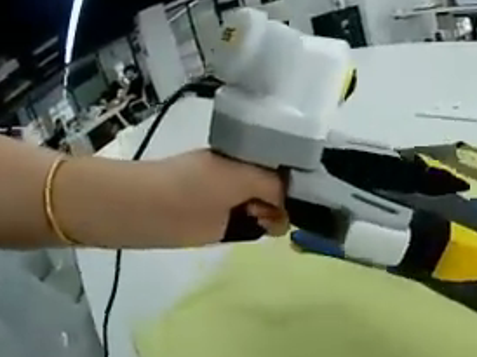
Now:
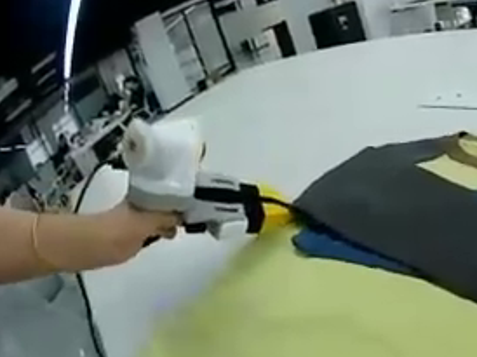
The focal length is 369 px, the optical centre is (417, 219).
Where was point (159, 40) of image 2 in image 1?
[160, 32]
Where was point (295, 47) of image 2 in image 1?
hidden
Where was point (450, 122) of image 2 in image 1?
[445, 132]
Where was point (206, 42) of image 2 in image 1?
[207, 37]
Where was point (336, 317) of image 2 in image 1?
[330, 312]
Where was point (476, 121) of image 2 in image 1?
[470, 132]
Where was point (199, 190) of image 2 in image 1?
moved
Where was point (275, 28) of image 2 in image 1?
hidden
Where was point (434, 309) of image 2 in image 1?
[423, 308]
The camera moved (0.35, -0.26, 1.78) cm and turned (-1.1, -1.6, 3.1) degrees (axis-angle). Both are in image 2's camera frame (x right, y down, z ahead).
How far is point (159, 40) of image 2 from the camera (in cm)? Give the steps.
Same point in image 1: (160, 32)
Lens distortion: too large to triangulate
Estimated depth ≈ 446.5 cm
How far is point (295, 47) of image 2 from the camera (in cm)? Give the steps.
Same point in image 1: hidden, so can't triangulate
Estimated depth ≈ 296.6 cm
